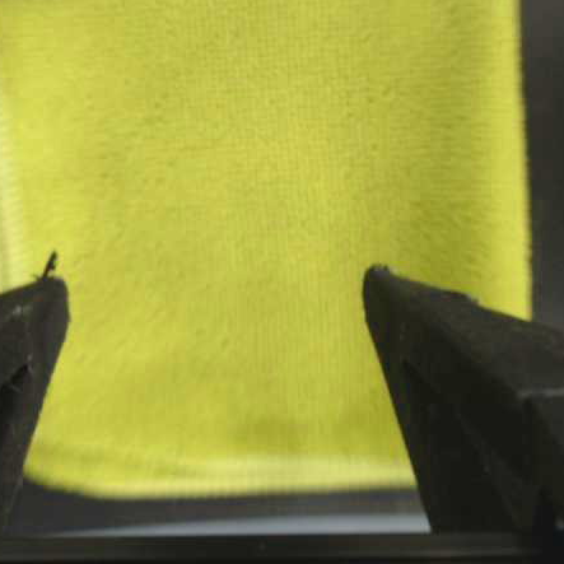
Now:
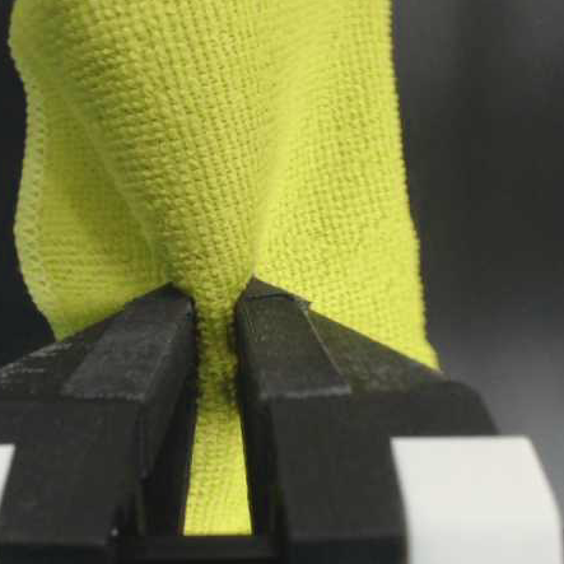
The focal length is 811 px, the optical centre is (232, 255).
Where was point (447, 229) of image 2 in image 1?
out of view
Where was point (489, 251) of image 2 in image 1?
out of view
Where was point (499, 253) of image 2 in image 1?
out of view
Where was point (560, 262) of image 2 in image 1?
out of view
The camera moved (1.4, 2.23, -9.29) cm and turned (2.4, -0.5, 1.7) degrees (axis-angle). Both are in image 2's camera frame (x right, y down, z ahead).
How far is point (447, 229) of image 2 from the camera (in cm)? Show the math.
In image 1: out of view, so can't triangulate
Depth by eye ~ 33.2 cm
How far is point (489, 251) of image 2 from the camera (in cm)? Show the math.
In image 1: out of view, so can't triangulate
Depth by eye ~ 33.2 cm
